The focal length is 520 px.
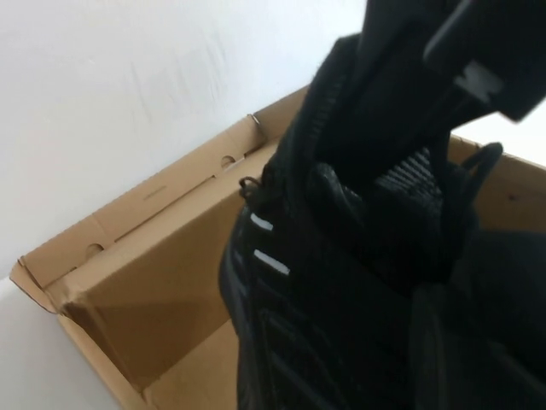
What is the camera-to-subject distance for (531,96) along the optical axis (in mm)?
86

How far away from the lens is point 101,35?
54.9 centimetres

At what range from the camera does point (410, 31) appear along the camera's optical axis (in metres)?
0.137

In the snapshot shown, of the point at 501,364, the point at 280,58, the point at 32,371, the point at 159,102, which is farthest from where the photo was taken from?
the point at 280,58

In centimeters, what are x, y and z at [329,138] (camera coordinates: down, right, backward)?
(-2.6, 2.0, -17.3)

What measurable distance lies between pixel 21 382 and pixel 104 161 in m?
0.257

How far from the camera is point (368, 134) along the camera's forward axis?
0.546ft

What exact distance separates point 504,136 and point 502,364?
60.7cm

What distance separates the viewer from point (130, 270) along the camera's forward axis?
0.392 metres

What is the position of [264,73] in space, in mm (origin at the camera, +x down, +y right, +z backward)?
(-198, -7, -713)

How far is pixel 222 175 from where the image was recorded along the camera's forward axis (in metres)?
0.642

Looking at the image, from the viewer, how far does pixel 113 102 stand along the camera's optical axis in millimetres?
589

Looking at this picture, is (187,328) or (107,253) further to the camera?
(107,253)

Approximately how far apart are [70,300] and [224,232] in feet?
0.436

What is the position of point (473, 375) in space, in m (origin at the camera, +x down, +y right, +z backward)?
(0.020, 0.026, -0.066)

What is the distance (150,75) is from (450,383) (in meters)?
0.595

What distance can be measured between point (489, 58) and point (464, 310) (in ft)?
0.144

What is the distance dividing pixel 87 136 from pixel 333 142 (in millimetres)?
475

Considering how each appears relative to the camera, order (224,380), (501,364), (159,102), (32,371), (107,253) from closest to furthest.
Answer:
1. (501,364)
2. (224,380)
3. (32,371)
4. (107,253)
5. (159,102)

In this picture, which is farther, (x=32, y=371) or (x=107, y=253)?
(x=107, y=253)

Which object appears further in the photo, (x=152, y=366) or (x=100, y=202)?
(x=100, y=202)

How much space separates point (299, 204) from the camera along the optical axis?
0.170 meters

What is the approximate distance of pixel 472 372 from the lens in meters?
0.067
